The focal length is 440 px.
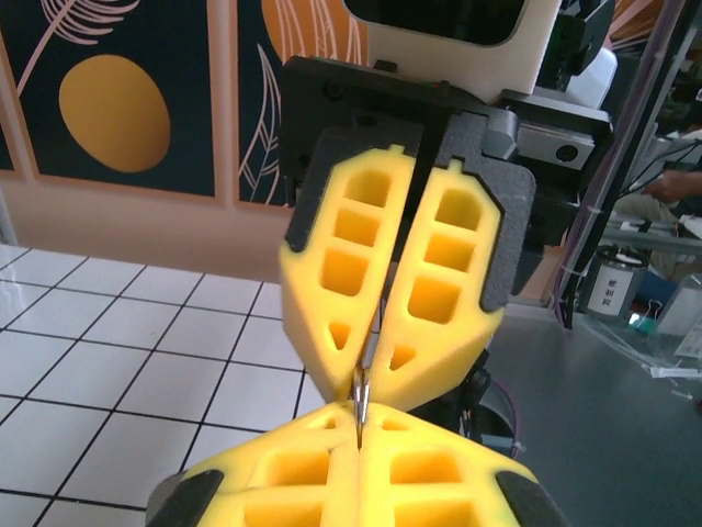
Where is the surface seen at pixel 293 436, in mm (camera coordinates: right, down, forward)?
(-10, 29, 75)

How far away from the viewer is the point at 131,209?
758mm

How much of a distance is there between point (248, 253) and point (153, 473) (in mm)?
422

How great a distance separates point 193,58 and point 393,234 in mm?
651

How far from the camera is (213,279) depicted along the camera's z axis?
72.0 cm

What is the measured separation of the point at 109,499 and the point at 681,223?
1.375 m

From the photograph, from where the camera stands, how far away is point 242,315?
647 millimetres

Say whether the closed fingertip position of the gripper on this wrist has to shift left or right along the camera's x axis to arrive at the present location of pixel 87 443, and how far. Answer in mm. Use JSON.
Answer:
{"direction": "left", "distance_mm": 270}

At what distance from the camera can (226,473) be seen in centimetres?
6.4

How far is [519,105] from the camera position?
129 mm

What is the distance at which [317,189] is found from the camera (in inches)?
4.32

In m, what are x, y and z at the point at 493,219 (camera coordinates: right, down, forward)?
(0.036, -0.012, 0.107)

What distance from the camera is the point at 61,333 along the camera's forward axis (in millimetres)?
571

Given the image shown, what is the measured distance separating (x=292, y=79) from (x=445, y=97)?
0.045 meters

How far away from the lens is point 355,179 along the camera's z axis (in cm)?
11.2

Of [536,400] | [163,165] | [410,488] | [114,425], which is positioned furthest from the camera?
[163,165]

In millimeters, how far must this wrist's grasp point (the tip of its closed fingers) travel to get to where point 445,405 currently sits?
352

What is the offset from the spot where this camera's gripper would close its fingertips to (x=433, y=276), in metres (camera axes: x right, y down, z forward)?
(0.018, -0.032, 0.008)

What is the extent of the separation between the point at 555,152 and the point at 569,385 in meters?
0.563

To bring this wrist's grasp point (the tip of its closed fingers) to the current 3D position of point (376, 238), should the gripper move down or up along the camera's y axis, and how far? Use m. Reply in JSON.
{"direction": "up", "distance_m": 0.041}

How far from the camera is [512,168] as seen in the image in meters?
0.112

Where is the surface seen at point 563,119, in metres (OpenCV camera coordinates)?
(0.064, -0.044, 0.129)

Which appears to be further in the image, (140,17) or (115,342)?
(140,17)

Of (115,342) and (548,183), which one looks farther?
(115,342)

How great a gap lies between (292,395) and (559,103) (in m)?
0.468

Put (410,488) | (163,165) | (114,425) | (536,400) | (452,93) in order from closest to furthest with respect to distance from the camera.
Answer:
(410,488)
(452,93)
(114,425)
(536,400)
(163,165)
